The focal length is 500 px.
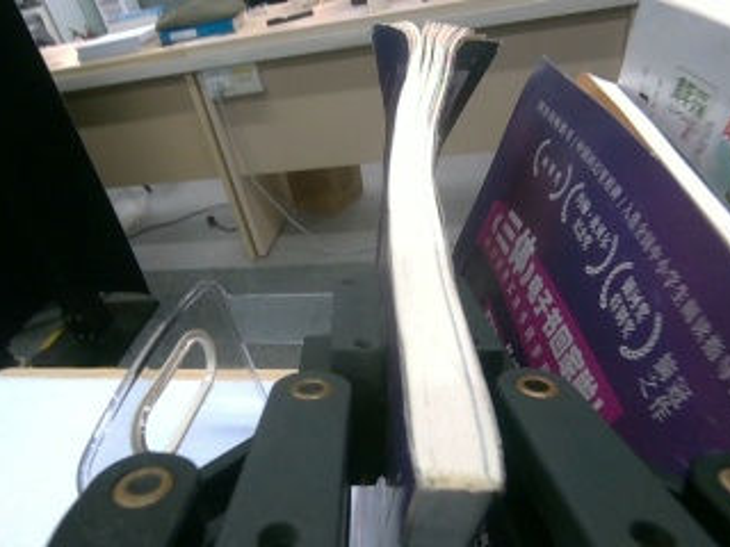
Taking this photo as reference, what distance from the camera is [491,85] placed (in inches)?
50.20

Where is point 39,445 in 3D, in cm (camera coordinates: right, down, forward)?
(-26.9, 14.3, 39.9)

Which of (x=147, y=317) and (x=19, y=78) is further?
(x=147, y=317)

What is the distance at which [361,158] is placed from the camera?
1.461m

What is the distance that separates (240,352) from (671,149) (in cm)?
27.2

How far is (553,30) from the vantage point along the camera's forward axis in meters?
1.187

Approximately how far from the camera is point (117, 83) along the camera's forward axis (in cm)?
139.3

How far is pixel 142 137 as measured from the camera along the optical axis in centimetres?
150.6

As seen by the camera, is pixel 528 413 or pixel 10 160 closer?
pixel 528 413

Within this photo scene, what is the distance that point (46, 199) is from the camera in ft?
4.087

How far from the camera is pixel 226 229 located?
1920 millimetres

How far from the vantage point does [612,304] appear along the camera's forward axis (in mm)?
128

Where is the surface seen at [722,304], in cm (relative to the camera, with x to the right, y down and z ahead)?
(6.8, 0.6, 9.6)

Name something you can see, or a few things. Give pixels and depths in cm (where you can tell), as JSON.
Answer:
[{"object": "thin dark-covered book", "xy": [432, 283]}, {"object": "purple book", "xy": [607, 283], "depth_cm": 13.2}]

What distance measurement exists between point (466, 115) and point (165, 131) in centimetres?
89.0

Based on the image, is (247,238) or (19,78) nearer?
(19,78)

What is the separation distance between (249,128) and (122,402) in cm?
134.2

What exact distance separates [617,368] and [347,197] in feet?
5.876
